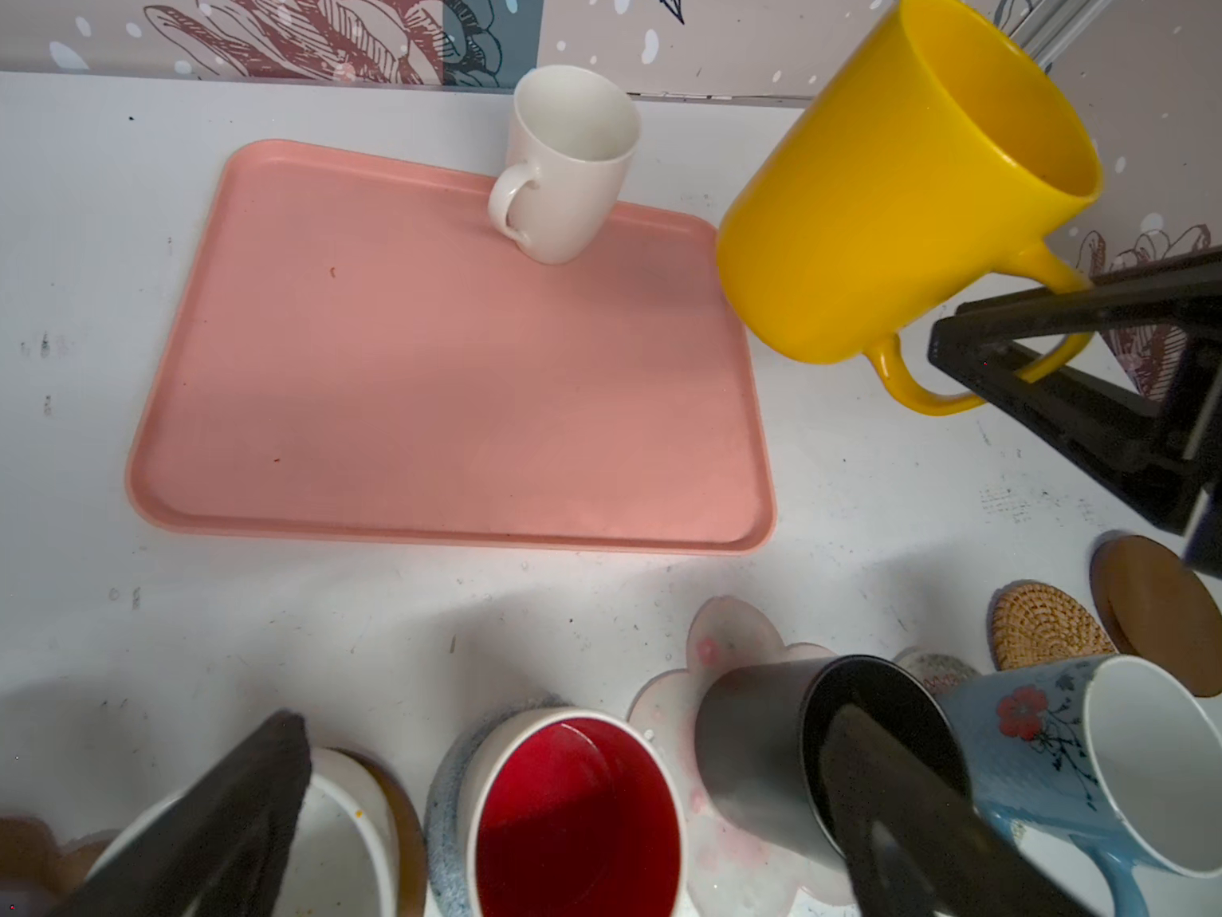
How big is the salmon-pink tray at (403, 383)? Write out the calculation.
Real size ≈ 38.9 cm
Edge pixels: (171, 334), (750, 358)
Size in the image = √((750 − 171)² + (358 − 334)²) = 579 px
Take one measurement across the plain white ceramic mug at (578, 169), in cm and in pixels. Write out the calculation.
Real size ≈ 7.2 cm
Edge pixels: (509, 147), (621, 184)
Size in the image = √((621 − 509)² + (184 − 147)²) = 118 px
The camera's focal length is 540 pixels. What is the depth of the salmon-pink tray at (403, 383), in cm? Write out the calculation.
Distance = focal length × real size ÷ size in the image = 540 × 38.9 ÷ 579 = 36.3 cm
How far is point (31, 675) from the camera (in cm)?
24.9
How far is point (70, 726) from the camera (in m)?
0.245
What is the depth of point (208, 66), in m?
0.436
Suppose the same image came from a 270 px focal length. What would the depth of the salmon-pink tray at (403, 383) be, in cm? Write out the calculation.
Distance = focal length × real size ÷ size in the image = 270 × 38.9 ÷ 579 = 18.1 cm
